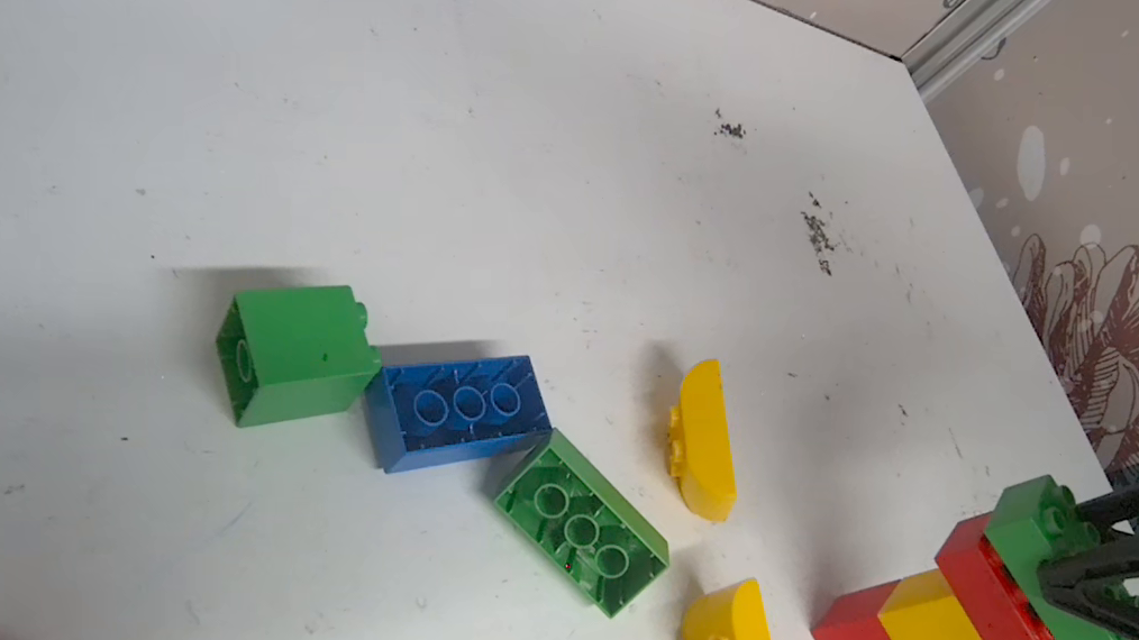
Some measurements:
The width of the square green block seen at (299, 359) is 48 mm.
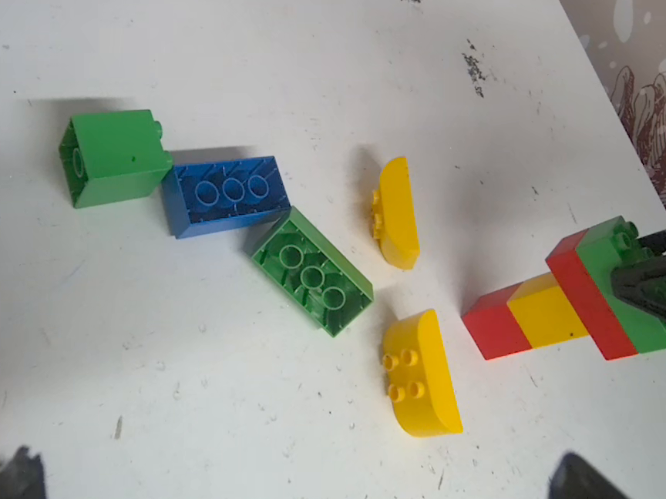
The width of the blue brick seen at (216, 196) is 36 mm.
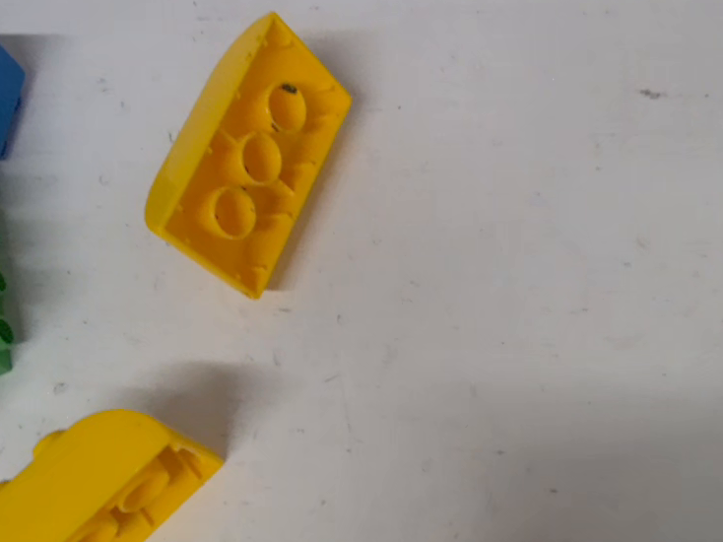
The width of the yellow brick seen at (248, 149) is 35 mm.
